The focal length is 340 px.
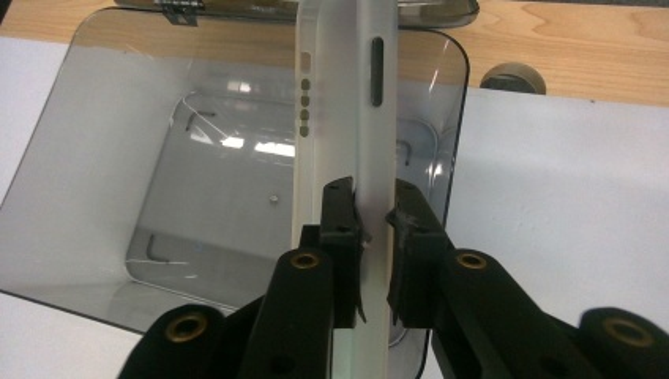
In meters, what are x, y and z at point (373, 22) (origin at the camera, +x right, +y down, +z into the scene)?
(0.010, -0.041, 0.085)

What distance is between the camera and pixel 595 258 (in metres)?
0.219

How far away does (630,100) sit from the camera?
10.17 inches

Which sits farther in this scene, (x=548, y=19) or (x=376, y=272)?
(x=548, y=19)

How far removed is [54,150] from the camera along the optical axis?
0.204 metres

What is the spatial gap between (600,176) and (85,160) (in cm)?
34.4

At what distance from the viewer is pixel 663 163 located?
8.88 inches

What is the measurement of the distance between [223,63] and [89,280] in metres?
0.199

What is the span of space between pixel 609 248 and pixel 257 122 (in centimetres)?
26.5

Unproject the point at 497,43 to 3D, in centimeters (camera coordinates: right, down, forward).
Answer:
(13.8, -12.2, 28.7)

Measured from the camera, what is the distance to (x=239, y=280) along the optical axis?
25.4 cm

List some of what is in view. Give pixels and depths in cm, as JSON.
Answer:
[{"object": "translucent white phone case", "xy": [340, 119], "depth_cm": 15.5}]

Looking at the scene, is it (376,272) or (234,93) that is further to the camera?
(234,93)

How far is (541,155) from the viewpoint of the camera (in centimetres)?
23.9

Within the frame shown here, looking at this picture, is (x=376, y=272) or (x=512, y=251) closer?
(x=376, y=272)

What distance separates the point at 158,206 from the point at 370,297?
243mm

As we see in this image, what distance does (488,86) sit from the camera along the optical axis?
27.8 centimetres

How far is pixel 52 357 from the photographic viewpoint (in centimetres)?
26.4
